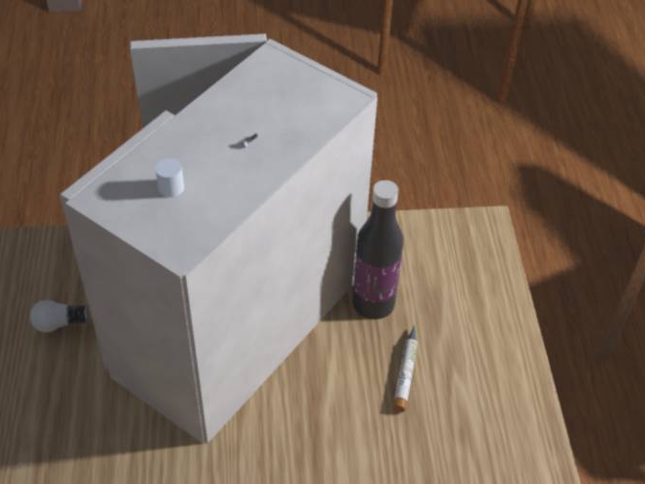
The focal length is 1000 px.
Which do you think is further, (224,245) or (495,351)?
(495,351)

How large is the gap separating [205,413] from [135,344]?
0.118 m

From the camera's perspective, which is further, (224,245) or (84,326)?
(84,326)

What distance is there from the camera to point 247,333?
3.895 ft

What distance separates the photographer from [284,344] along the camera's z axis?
4.284 ft

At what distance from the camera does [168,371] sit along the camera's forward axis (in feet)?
3.834

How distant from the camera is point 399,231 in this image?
127.4cm

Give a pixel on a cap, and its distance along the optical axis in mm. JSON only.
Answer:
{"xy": [169, 178], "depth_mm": 1035}

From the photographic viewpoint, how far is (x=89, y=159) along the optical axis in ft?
9.325

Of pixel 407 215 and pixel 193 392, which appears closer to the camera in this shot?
pixel 193 392

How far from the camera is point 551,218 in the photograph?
2743mm

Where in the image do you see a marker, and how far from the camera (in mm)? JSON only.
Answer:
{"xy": [405, 373], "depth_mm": 1305}

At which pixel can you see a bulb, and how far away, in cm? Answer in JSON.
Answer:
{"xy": [57, 315], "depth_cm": 132.8}

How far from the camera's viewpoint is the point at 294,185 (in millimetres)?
1096

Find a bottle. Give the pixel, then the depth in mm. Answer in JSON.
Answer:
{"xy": [378, 255], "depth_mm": 1272}

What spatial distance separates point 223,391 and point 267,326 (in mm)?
94

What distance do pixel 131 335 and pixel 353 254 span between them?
337 millimetres

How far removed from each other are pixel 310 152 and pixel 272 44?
18.8cm

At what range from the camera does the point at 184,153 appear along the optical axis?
43.29 inches

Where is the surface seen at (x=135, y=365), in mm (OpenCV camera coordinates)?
(-227, 150, 1223)

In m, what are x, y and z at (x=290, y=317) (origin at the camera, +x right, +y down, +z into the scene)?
(-0.041, 0.096, 1.277)
